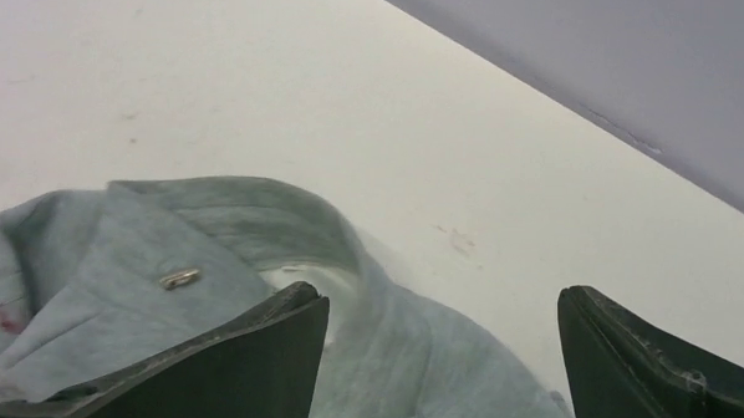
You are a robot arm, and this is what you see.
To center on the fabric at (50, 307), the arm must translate left.
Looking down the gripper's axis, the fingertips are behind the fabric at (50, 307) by 91 millimeters.
